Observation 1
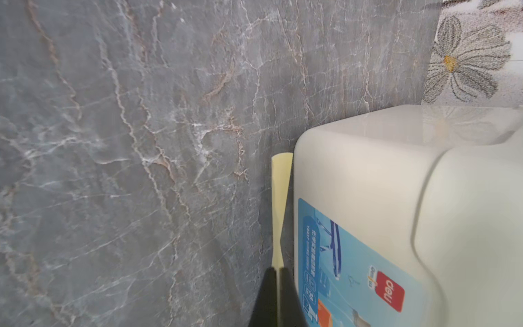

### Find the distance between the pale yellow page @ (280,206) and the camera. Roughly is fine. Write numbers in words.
Twenty centimetres

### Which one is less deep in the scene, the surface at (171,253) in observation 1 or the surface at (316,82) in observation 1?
The surface at (171,253) in observation 1

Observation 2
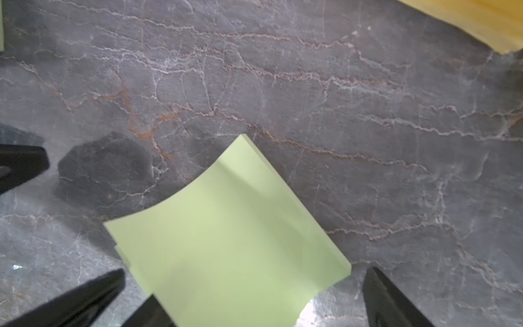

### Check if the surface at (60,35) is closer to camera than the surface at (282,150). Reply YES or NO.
NO

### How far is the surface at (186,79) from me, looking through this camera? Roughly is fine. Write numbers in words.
Thirteen centimetres

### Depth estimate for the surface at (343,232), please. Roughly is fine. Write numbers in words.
Eleven centimetres

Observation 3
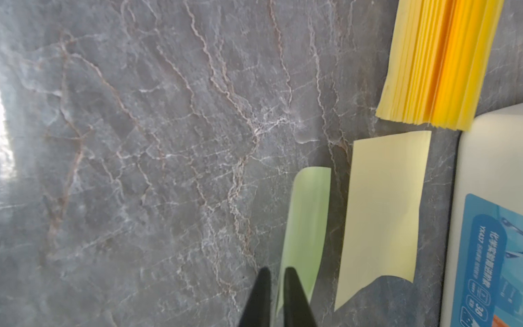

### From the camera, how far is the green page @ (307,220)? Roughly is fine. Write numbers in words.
Fourteen centimetres

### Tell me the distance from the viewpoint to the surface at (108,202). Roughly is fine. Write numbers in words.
Eleven centimetres

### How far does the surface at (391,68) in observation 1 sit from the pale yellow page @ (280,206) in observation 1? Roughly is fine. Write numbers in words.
Twenty-one centimetres

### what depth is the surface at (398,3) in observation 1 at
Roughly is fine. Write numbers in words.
Twenty-four centimetres

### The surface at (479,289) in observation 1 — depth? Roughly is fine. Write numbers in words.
Nine centimetres

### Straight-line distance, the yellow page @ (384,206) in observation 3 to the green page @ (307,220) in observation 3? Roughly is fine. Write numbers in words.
Six centimetres

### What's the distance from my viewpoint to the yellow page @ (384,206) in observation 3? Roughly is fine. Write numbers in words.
Fifteen centimetres

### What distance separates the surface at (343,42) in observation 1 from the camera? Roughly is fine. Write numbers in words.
Twenty-one centimetres

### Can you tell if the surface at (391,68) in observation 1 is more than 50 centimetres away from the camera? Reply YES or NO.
NO

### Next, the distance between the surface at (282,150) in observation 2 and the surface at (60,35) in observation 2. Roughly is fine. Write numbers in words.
Fifteen centimetres

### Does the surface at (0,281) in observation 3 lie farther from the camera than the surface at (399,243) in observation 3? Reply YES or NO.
NO

